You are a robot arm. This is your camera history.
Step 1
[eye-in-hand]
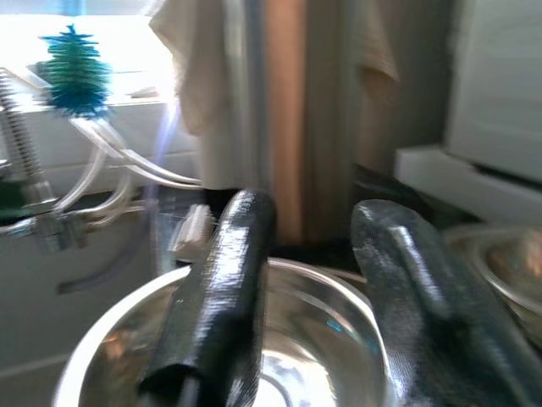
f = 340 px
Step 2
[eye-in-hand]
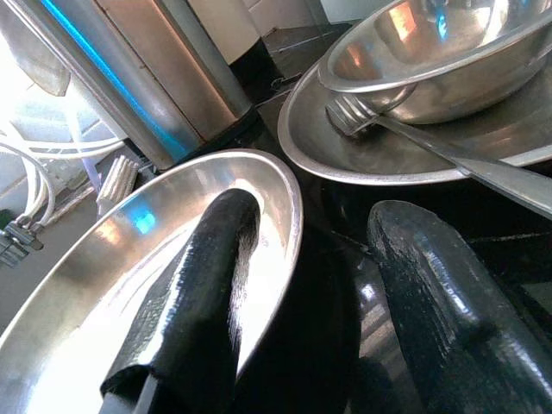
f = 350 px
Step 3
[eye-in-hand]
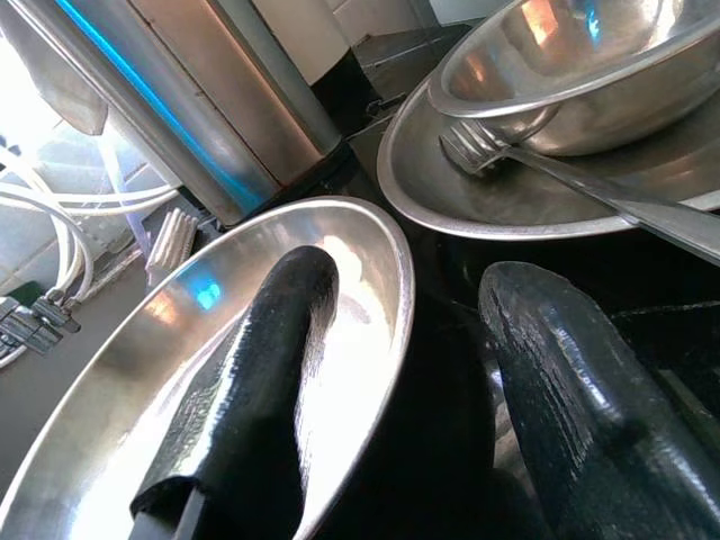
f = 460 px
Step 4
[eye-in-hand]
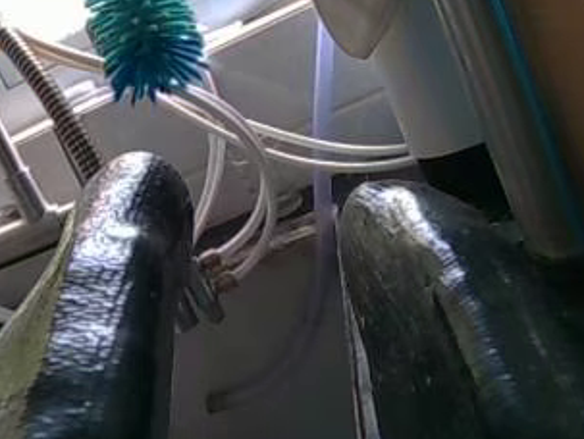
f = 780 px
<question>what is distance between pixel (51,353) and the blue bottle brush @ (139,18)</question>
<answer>Approx. 14.0 inches.</answer>
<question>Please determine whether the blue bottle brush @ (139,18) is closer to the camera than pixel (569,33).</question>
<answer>No.</answer>
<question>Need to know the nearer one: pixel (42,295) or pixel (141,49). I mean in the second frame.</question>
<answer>Pixel (42,295).</answer>
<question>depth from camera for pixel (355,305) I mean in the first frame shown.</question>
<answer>Approx. 7.2 inches.</answer>
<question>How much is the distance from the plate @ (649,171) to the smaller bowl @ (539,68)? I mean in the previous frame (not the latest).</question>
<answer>Approx. 2.7 inches.</answer>
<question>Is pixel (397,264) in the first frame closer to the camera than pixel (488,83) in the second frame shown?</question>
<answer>Yes.</answer>
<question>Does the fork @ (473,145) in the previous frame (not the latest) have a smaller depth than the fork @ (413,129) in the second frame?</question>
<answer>No.</answer>
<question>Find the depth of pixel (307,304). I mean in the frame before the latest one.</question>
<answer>Approx. 3.0 inches.</answer>
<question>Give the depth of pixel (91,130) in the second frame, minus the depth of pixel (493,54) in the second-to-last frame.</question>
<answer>10.1 inches.</answer>
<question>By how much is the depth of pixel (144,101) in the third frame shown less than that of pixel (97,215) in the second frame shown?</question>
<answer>3.4 inches.</answer>
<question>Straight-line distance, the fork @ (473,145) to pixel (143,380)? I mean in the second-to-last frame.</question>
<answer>Approx. 7.7 inches.</answer>
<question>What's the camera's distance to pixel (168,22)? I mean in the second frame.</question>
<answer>Approx. 9.9 inches.</answer>
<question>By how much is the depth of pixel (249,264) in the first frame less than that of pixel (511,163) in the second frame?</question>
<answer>1.3 inches.</answer>
